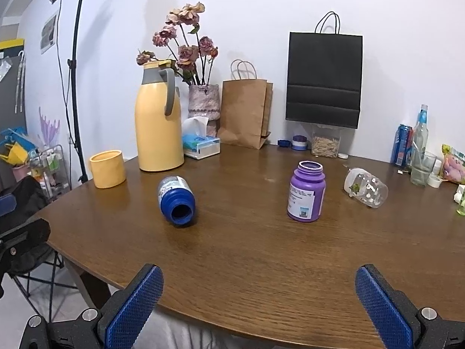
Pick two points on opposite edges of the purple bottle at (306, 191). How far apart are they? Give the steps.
Actual size ≈ 6.0 cm
Edges: (289, 188), (323, 194)
Apparent size = sqrt((323 - 289)^2 + (194 - 188)^2) = 35 px
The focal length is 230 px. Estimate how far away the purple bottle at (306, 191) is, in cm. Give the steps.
Depth = focal length * actual size / apparent size = 230 * 6.0 / 35 = 39.4 cm
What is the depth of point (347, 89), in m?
0.644
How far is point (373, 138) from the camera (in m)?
0.811
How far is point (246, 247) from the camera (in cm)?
34.2
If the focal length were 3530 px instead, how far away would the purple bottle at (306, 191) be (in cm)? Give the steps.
Depth = focal length * actual size / apparent size = 3530 * 6.0 / 35 = 605.1 cm
